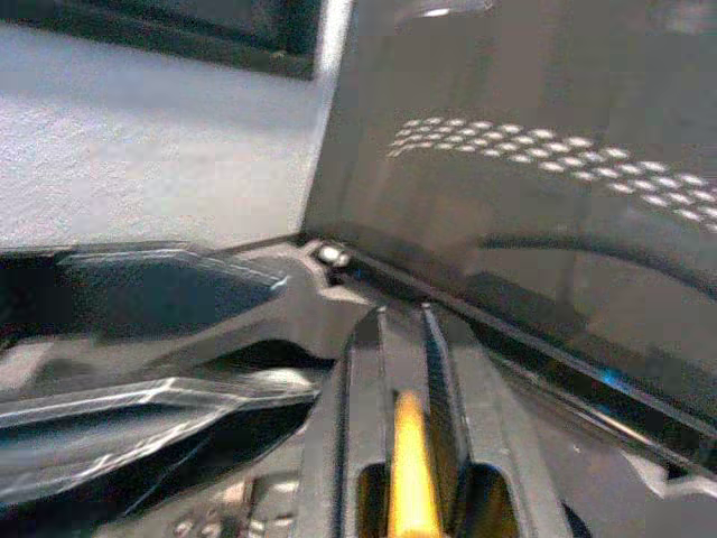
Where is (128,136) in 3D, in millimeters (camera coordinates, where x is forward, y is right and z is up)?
(425, -217, 120)

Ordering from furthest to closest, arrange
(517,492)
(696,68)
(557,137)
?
(557,137) → (696,68) → (517,492)

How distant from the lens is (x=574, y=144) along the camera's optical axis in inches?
11.23

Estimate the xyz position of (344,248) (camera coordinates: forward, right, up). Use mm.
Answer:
(397, -13, 13)

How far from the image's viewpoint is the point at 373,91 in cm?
36.9

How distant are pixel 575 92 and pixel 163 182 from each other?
1.251 feet

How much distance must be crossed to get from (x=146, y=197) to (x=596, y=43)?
40.7cm

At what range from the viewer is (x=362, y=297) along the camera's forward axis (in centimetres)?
36.9

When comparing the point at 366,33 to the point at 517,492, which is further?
the point at 366,33

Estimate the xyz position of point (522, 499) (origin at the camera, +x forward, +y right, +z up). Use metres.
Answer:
(0.061, 0.022, -0.032)

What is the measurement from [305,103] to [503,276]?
1.127ft

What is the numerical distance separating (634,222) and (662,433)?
12.7 cm

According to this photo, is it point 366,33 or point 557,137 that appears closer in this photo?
point 557,137

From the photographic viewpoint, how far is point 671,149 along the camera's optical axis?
0.25 meters

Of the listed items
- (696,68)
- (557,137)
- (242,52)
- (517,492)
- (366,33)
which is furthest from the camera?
(242,52)

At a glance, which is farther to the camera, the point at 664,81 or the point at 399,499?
the point at 664,81

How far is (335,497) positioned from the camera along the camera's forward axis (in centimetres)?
6.1

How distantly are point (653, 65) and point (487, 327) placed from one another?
0.19 m

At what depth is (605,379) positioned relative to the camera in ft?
0.95

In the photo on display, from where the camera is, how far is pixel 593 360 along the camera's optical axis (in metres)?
0.30

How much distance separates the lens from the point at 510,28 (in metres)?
0.30

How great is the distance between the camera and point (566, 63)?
11.06 inches
